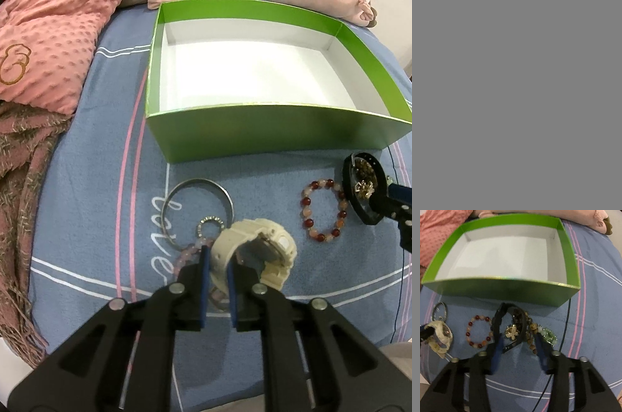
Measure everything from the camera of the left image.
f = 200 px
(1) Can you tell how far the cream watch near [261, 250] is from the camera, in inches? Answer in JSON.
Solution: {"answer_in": 4.9}
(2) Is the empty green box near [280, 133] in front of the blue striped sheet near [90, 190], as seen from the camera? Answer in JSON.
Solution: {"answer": true}
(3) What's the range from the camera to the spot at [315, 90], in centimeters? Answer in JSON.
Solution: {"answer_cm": 18.0}
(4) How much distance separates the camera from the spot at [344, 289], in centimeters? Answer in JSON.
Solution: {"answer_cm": 13.9}
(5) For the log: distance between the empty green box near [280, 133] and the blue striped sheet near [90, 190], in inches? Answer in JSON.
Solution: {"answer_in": 6.8}
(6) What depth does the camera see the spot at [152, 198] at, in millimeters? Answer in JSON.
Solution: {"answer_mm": 160}
